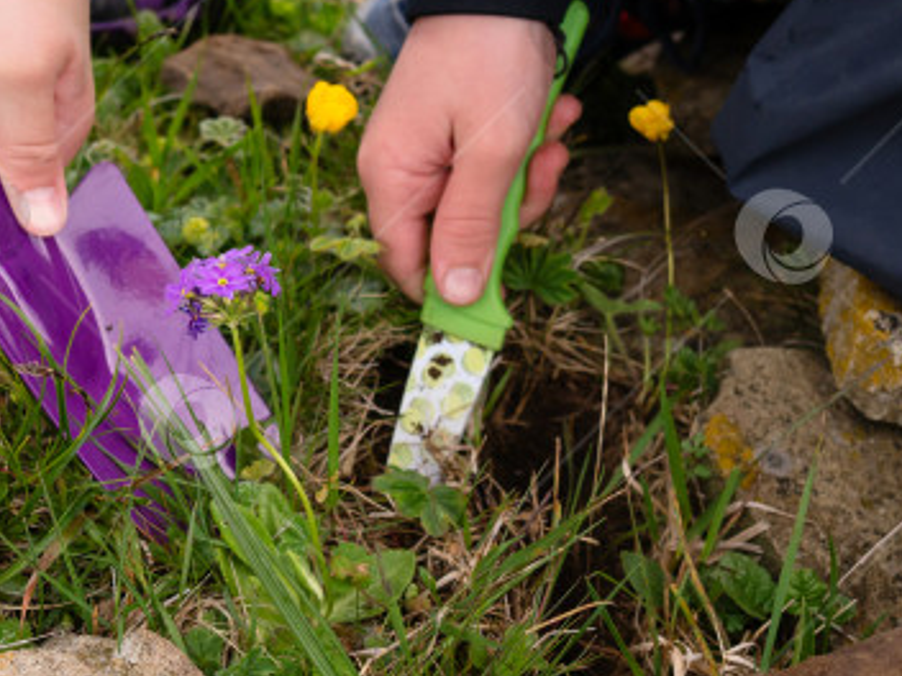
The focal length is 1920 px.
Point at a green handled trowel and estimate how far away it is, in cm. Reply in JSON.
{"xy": [467, 323], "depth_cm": 77.5}
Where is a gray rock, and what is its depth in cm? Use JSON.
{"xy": [862, 482], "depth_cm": 75.9}
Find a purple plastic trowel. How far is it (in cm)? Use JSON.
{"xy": [96, 321], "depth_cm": 75.7}
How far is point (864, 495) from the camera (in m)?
0.76
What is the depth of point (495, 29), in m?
0.79
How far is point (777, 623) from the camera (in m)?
0.70
